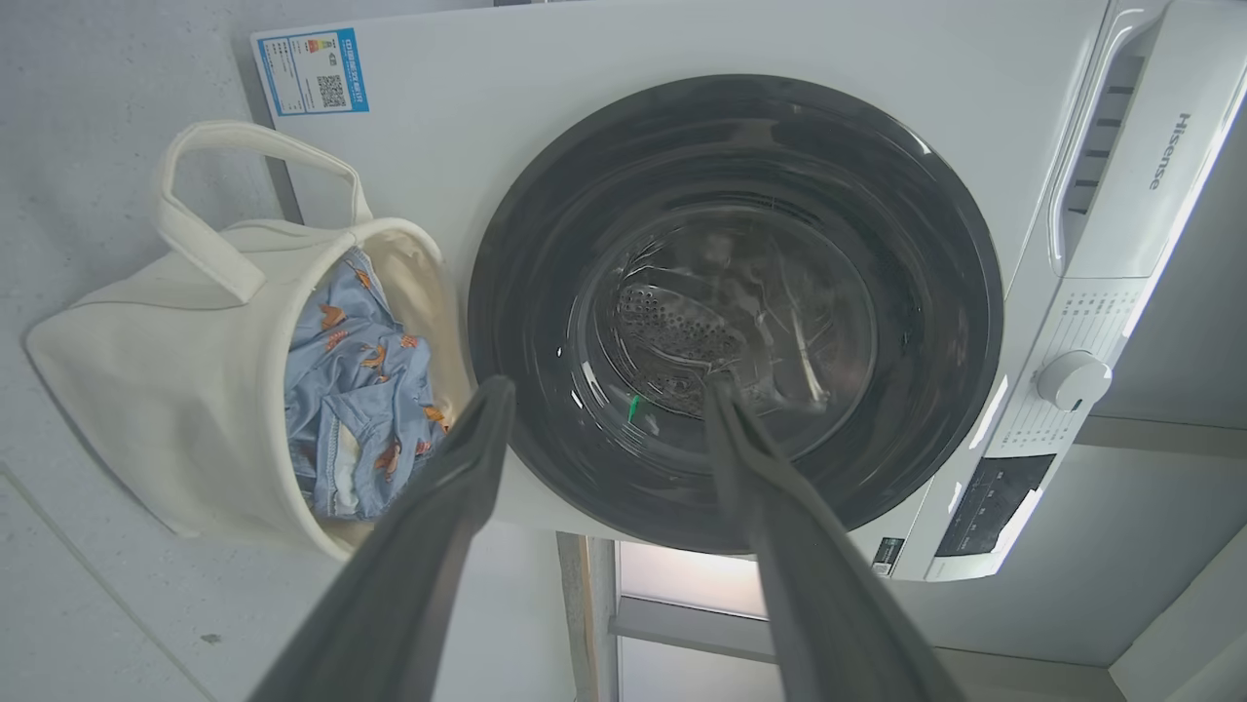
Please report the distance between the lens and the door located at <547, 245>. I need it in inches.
It's about 17.1 in away.
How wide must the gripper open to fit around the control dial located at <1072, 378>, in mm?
It's about 55 mm across.
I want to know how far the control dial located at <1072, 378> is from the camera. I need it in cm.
Approximately 40.9 cm.
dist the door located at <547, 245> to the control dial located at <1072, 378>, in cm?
roughly 48.2 cm
